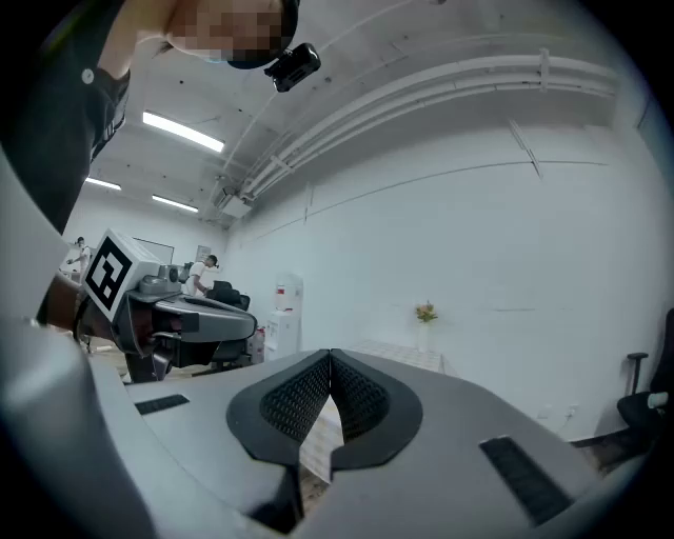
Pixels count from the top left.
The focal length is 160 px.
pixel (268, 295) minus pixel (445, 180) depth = 1.20 m
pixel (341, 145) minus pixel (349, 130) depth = 0.41 m
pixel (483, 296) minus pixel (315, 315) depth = -0.81 m
